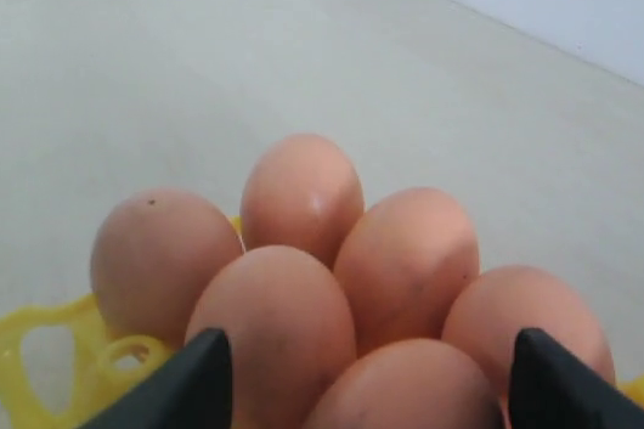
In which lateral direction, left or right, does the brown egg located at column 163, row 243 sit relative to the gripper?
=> Left, I think.
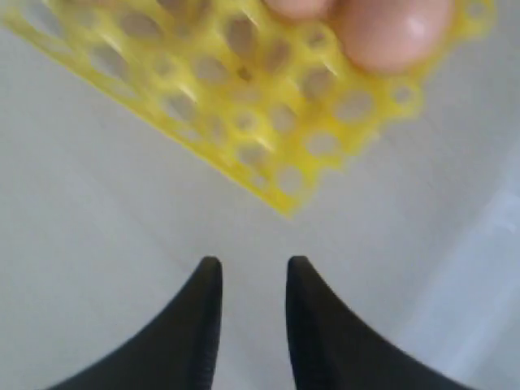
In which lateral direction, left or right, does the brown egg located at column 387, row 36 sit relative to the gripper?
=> Right, I think.
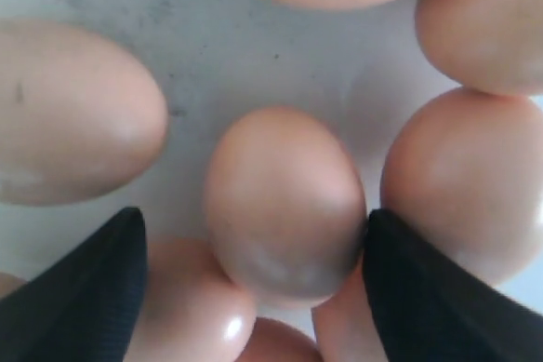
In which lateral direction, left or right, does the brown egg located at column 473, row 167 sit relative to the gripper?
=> Right, I think.
